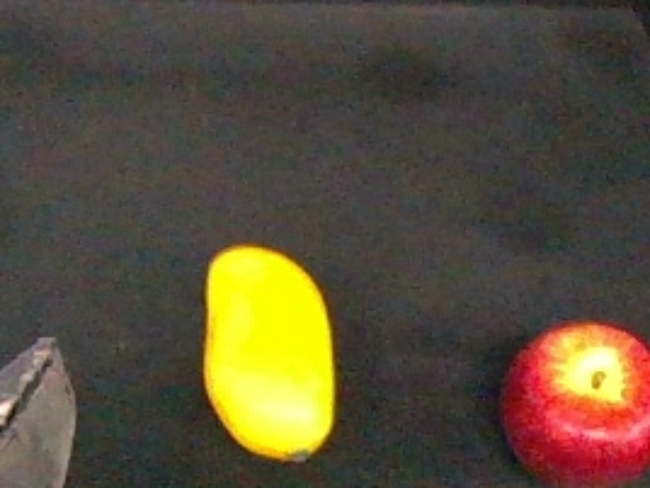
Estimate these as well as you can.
Query: How far away does the red apple sit from the point where this was shot? In m, please. If it isn't there, say "missing".
Result: 0.449 m
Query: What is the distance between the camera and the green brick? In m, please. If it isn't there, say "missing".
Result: missing
Query: Report the depth value at the mango. In m, please. If it isn't there, say "missing".
Result: 0.466 m
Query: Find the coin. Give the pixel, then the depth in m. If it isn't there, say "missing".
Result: missing
